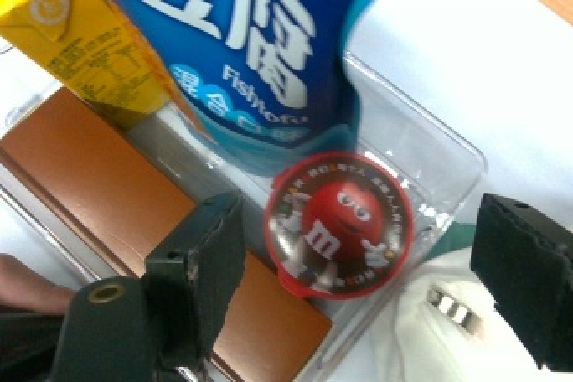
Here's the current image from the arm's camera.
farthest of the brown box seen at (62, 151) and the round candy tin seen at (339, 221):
The brown box
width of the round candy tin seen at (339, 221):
61 millimetres
